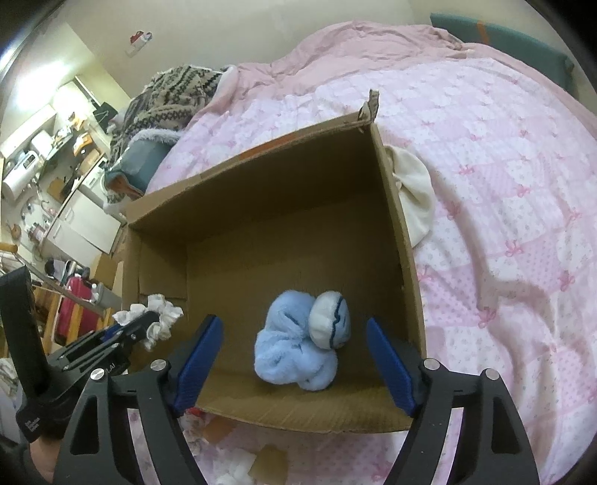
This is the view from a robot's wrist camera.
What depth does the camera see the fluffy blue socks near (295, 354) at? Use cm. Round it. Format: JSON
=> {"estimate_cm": 16}
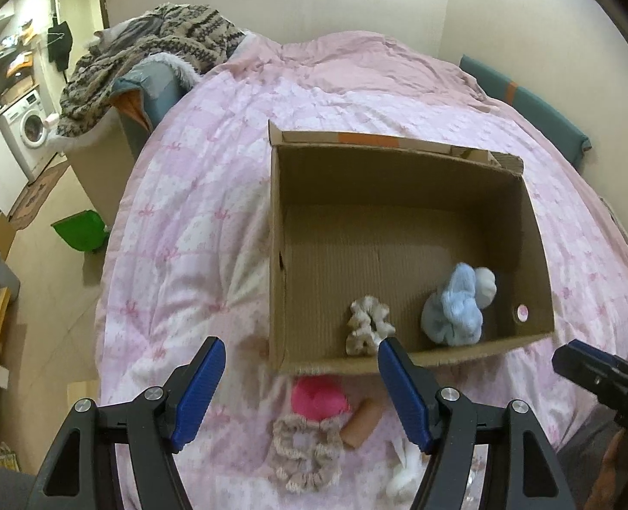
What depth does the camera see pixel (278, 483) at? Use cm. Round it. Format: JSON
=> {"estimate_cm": 17}
